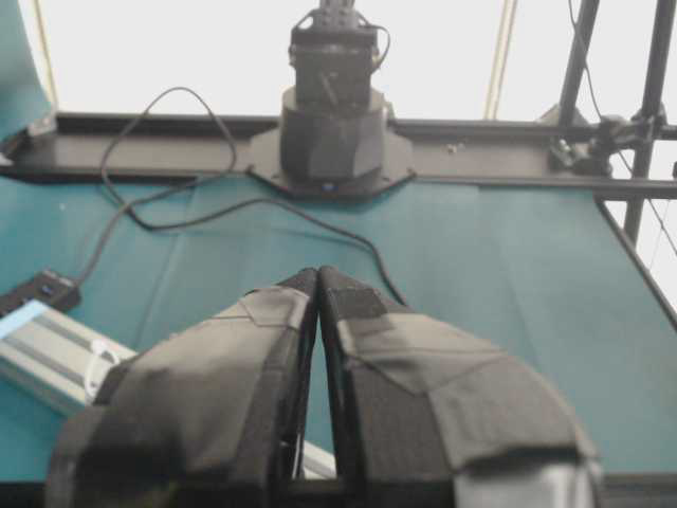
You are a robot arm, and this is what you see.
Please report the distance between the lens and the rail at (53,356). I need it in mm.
approx. 503 mm

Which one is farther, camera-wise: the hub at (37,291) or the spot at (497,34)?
the spot at (497,34)

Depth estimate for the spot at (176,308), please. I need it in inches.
approx. 23.4 in

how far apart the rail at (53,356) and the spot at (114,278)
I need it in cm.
approx. 13.8 cm

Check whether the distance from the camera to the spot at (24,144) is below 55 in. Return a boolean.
true

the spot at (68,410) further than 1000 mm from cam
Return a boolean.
false

